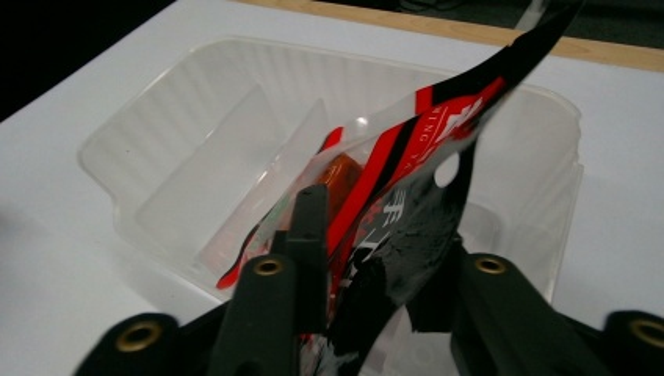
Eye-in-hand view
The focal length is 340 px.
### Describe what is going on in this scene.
A black gripper is at a shiny plastic package with red and black printing, which is tilted up over a translucent plastic container. The container sits on a white surface, and the background beyond its wooden-looking edge is dark.

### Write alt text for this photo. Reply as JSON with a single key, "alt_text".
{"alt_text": "A black robotic gripper holding a red, black and clear plastic package over a translucent plastic container on a white table."}

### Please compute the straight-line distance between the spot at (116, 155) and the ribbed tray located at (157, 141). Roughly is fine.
3 centimetres

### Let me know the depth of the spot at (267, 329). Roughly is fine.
5 centimetres

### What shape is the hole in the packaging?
Oval

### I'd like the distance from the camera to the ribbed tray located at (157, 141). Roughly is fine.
23 centimetres

